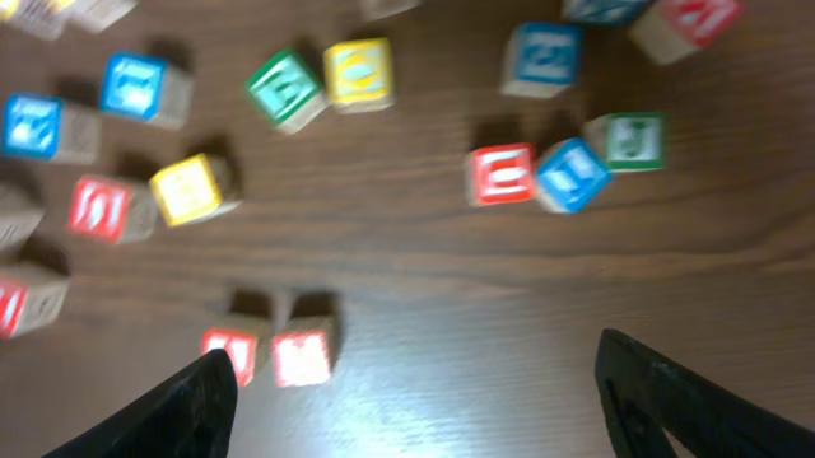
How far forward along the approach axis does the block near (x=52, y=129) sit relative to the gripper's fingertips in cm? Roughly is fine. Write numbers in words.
fifteen centimetres
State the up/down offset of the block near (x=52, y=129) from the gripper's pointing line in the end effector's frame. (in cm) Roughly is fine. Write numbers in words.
three centimetres up
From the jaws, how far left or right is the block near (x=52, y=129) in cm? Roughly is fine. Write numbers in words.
nineteen centimetres to the left
